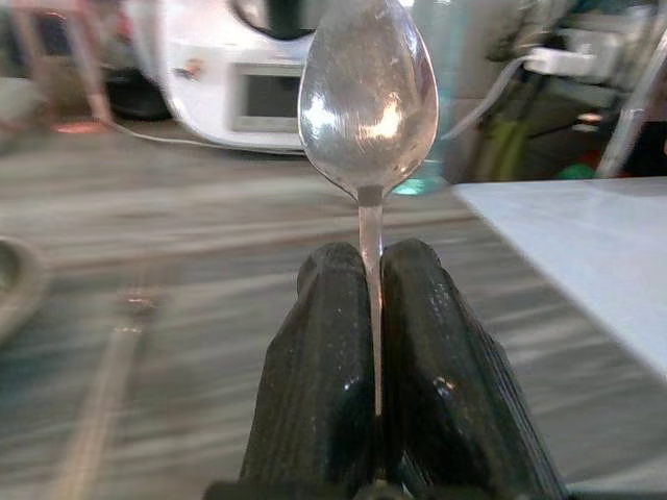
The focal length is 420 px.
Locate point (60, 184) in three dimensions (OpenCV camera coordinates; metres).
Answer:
(-0.259, -0.056, 0.402)

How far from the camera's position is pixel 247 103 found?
47.0 centimetres

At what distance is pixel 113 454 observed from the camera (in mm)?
168

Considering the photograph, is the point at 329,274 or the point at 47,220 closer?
the point at 329,274

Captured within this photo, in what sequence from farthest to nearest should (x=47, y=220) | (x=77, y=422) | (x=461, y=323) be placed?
1. (x=47, y=220)
2. (x=77, y=422)
3. (x=461, y=323)

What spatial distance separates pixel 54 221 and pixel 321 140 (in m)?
0.308

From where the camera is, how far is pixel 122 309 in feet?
0.800

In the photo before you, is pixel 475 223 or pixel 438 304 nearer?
pixel 438 304

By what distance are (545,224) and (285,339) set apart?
368 mm

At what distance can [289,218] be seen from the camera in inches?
14.17

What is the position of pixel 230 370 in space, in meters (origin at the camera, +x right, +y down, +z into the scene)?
(-0.051, 0.063, 0.210)

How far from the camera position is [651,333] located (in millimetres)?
246

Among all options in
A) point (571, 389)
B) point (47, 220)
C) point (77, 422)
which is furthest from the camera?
point (47, 220)

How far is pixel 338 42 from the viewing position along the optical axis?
0.120m

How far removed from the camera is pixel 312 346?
6.2 cm

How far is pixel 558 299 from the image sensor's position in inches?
10.75

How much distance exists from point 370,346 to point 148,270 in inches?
9.89

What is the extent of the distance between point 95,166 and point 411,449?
0.481 meters

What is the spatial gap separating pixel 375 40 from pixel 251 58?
15.85 inches

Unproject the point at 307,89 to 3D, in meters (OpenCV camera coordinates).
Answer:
(-0.007, -0.044, 0.119)

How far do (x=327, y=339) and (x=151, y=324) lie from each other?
0.664 feet

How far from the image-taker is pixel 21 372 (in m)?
0.202
